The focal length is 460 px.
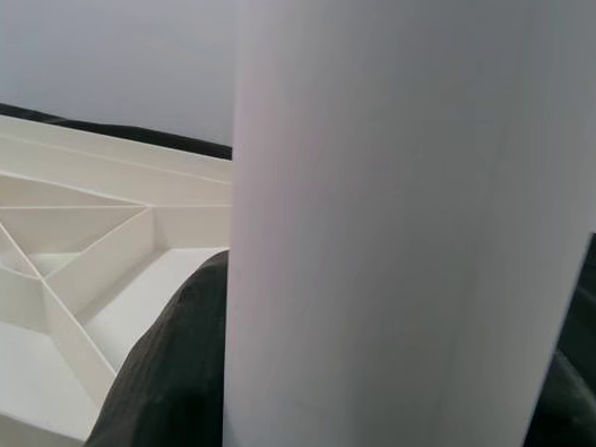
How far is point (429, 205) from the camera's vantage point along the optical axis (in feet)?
0.160

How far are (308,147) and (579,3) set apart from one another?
0.096 ft

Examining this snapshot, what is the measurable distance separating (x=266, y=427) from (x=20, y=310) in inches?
10.31

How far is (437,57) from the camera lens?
0.044 metres

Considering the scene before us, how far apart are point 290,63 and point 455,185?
22 millimetres

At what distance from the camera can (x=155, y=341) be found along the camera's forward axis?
62 mm

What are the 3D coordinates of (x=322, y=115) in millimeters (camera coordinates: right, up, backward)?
(3, 12, -50)

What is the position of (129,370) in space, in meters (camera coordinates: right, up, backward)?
(-0.022, -0.020, -0.060)

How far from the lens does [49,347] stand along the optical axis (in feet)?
0.804

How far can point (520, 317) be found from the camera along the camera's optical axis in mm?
55

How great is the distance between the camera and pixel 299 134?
51 millimetres

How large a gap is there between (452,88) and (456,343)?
29 millimetres

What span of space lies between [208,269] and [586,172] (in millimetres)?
53

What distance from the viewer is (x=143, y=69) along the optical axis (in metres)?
0.545

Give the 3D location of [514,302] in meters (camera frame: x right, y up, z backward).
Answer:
(0.026, -0.009, -0.054)

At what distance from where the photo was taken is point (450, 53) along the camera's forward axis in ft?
0.145

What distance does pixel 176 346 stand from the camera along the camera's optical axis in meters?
0.060

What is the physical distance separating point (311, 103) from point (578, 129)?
28 mm
